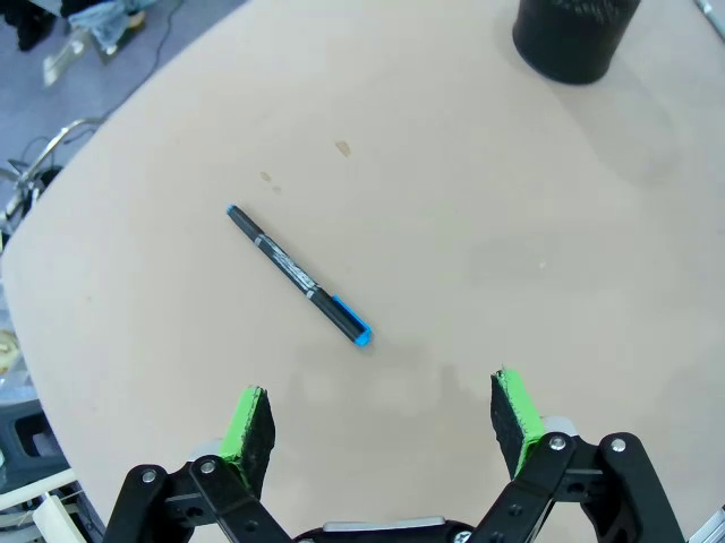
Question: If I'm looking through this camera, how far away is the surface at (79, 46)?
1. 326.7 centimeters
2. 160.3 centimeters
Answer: 2

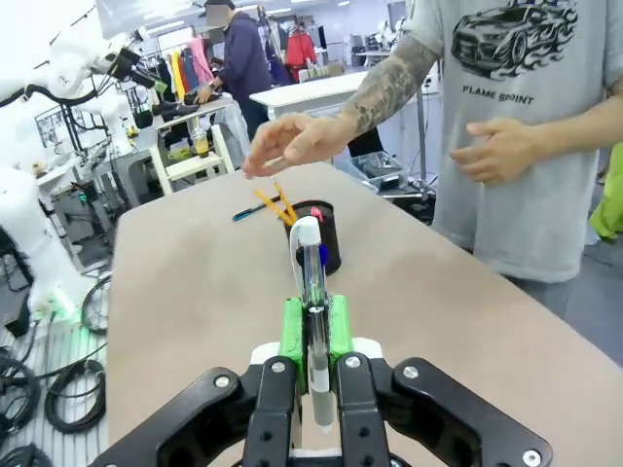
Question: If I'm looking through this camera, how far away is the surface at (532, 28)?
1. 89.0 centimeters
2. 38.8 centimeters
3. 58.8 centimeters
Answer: 2

